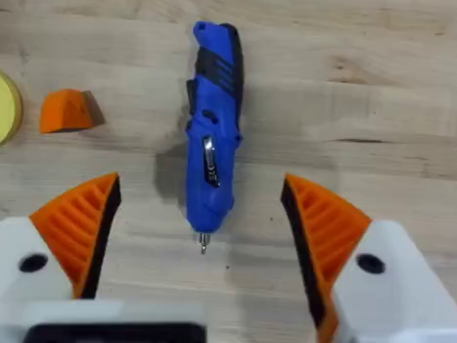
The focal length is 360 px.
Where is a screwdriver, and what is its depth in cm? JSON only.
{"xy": [212, 128], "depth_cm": 34.1}
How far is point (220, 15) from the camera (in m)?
0.37
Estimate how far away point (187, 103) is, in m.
0.38
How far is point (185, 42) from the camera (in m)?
0.37
